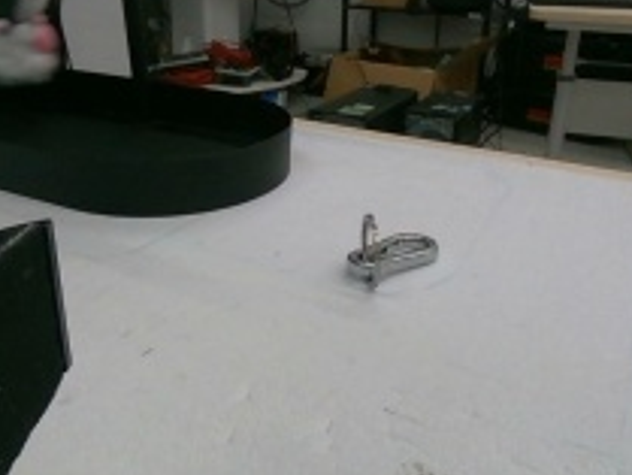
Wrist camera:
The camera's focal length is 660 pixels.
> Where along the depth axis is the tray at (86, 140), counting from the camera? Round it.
It's 44 centimeters away.
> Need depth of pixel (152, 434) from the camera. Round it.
Somewhere near 19 centimeters.
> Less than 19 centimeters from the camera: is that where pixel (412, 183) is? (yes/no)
No.
